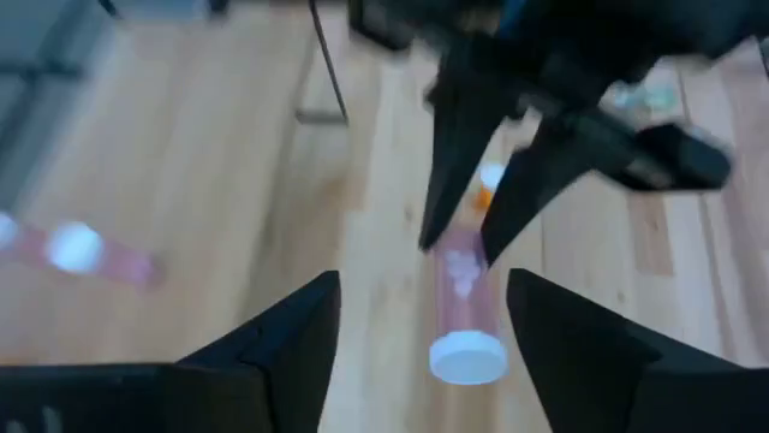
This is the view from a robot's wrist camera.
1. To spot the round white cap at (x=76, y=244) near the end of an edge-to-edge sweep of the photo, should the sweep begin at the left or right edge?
right
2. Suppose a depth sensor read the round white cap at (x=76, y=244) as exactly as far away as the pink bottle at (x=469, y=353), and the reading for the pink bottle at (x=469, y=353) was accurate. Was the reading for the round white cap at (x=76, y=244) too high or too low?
too low
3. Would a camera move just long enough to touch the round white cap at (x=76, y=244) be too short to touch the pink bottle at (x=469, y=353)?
no
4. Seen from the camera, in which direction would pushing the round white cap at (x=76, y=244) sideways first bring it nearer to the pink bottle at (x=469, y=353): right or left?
right
